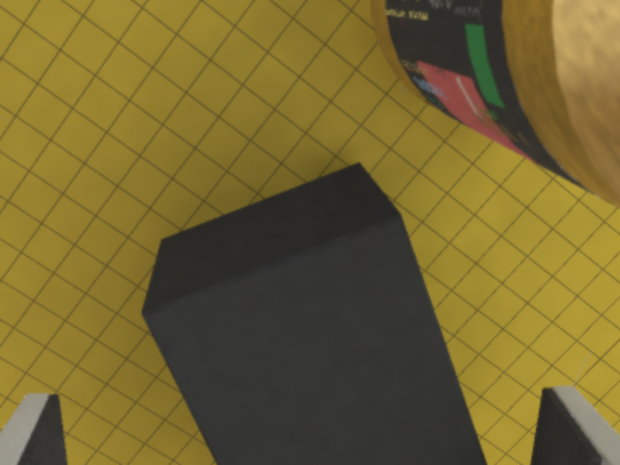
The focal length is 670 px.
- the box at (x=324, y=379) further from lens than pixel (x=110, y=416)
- no
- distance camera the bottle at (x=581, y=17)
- approx. 6.2cm
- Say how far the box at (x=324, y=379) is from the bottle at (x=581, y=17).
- approx. 8.3cm
